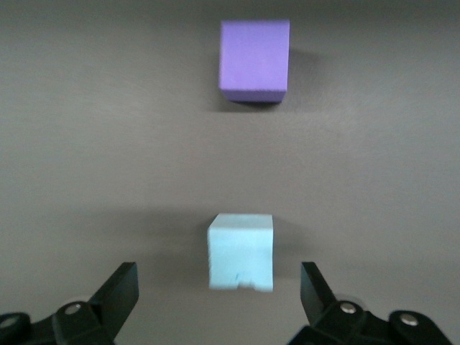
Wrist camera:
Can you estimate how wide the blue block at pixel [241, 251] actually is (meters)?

0.058 meters

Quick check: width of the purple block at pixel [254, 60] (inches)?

2.4 inches

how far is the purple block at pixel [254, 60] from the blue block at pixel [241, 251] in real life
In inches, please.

6.7 inches

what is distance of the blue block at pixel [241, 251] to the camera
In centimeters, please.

24.7 centimeters

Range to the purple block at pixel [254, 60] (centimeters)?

24.9 centimeters

